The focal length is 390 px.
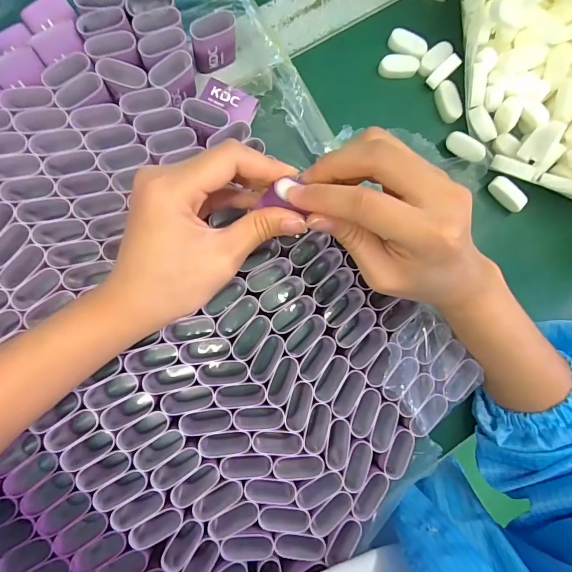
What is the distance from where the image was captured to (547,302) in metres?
0.460

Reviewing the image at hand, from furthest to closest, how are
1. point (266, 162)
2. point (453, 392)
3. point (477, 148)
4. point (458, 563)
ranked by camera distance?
point (477, 148), point (453, 392), point (458, 563), point (266, 162)

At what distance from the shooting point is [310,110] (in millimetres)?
286

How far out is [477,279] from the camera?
0.800 feet

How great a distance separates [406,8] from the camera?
0.345 m

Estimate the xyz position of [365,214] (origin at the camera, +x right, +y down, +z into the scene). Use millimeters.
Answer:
(39, -35, 195)

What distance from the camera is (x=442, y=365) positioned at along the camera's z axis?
0.283 m

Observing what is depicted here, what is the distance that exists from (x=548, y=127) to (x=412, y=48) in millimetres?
130

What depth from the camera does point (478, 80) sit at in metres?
0.325

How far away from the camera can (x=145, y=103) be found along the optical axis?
0.951ft

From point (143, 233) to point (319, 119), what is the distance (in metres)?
0.163

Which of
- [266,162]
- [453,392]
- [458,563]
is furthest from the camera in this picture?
[453,392]

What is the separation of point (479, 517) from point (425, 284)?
20.3 cm

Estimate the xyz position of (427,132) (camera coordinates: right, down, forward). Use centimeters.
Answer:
(12.4, -13.5, 34.5)

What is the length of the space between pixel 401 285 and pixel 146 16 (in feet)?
0.851

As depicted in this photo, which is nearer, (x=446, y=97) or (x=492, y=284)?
(x=492, y=284)

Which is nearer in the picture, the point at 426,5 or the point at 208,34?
the point at 208,34

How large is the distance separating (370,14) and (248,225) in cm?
25.5

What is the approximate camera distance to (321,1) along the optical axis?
0.343m

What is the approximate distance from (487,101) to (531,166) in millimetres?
65

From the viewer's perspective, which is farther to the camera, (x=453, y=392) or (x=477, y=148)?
(x=477, y=148)

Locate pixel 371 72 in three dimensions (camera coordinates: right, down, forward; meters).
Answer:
(0.074, -0.186, 0.343)

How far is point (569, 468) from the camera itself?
270 mm
